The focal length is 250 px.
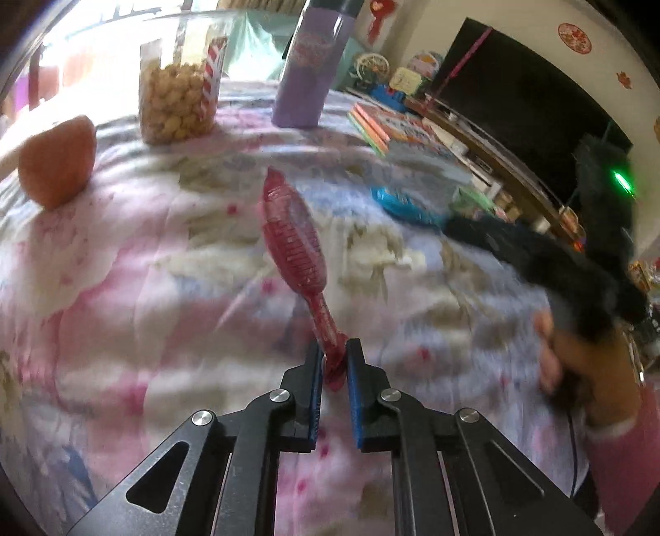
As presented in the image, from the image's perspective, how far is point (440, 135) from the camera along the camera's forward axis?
3.550 feet

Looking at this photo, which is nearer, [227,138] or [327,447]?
[327,447]

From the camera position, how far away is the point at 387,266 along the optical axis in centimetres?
17.5

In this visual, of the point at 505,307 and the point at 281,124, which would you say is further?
the point at 281,124

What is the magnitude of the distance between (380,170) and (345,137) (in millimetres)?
69

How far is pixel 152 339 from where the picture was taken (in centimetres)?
9.6

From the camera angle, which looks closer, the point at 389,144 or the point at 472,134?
the point at 389,144

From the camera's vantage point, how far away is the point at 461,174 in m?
0.30

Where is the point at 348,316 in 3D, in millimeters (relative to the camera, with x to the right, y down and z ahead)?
(8, 16, 140)

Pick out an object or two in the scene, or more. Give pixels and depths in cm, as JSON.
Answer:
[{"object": "floral cloth", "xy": [124, 308], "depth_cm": 9.7}]

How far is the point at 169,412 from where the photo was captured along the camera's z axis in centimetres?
8.4

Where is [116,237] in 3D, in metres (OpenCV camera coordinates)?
(-0.133, -0.030, 0.115)

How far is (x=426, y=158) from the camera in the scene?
0.28 meters

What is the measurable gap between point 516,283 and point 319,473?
263mm

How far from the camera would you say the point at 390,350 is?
0.14m

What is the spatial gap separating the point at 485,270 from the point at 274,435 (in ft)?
0.77

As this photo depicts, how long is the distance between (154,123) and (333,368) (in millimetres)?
260

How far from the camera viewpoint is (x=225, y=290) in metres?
0.12
